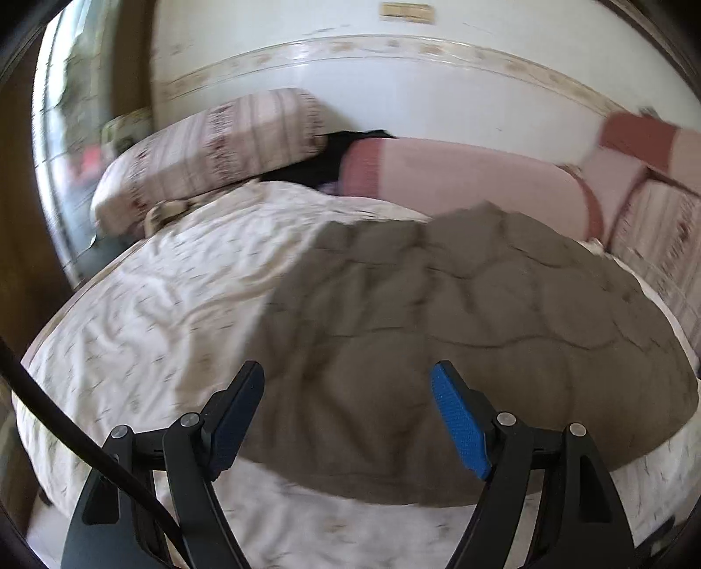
<question>How far back from the lens is the white patterned bed sheet @ (154, 314) (cm)?</question>
<answer>It's roughly 31.5 cm from the lens.</answer>
<question>Of the striped pillow @ (219, 149) and the olive-brown quilted jacket @ (438, 314), which sits deeper in the scene?</question>
<answer>It would be the striped pillow.</answer>
<question>At what distance from the camera does the pink padded headboard @ (460, 175) appear (cm)?</question>
<answer>The depth is 59.4 cm.</answer>
<question>What's the distance between the striped pillow @ (219, 149) and the pink padded headboard @ (460, 175) (cm)?</question>
<answer>Looks like 62.0 cm.</answer>
<question>What is the Euclidean distance between the white patterned bed sheet @ (154, 314) and the spot at pixel (455, 231) (cm)?</question>
<answer>I get 40.8 cm.</answer>
